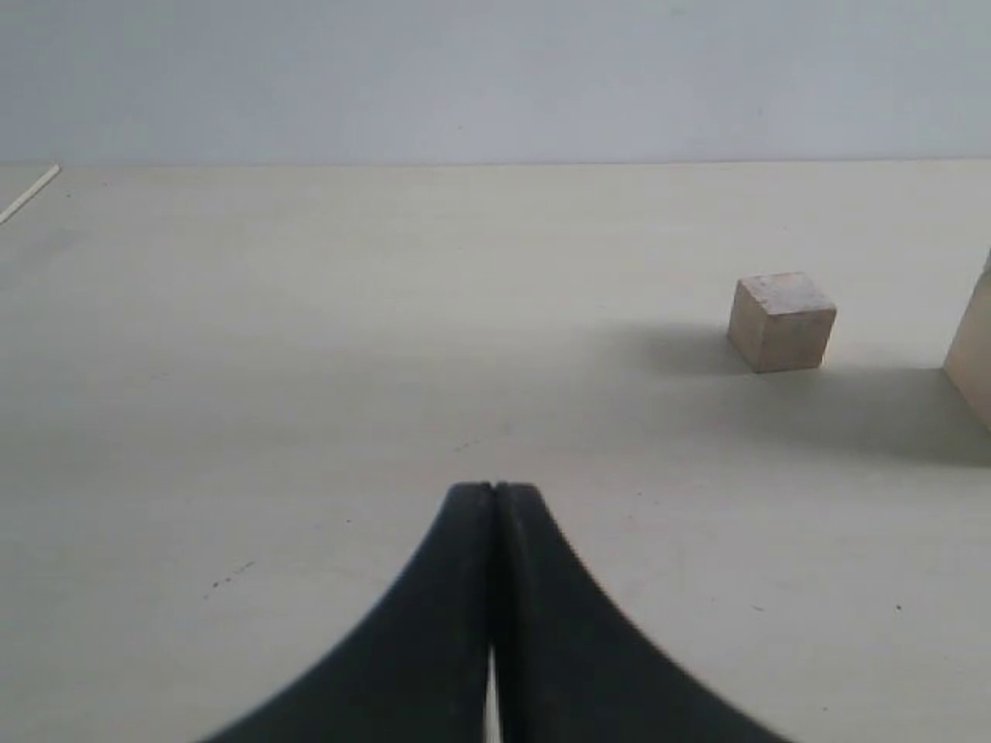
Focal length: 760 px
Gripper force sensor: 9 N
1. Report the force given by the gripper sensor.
The gripper force sensor reads 9 N.
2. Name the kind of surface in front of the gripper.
A pale, flat, slightly marked surface
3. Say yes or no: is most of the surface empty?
Yes, most of it is empty.
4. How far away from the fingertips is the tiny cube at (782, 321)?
33.1 centimetres
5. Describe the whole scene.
A dark gripper points out over a pale, mostly empty surface with a few small marks on it. A small light-brown block sits towards the right, and part of another tan object is cut off by the right edge. A thin pale strip lies at the far left, and a plain bluish-grey backdrop rises behind the surface.
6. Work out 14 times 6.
84
